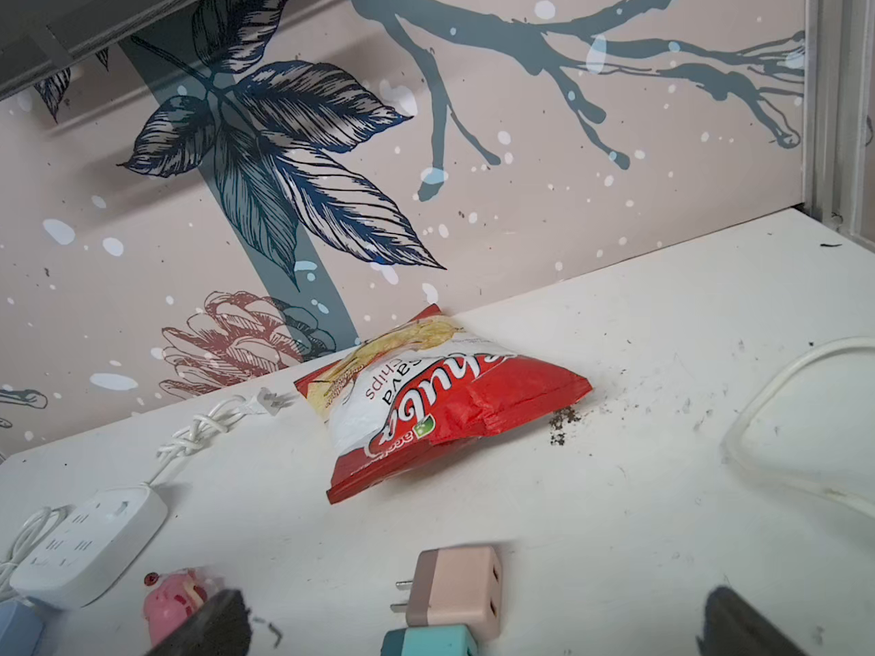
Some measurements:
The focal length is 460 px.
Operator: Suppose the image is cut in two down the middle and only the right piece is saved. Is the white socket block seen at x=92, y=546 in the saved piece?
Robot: no
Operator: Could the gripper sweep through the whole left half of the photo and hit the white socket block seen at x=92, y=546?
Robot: yes
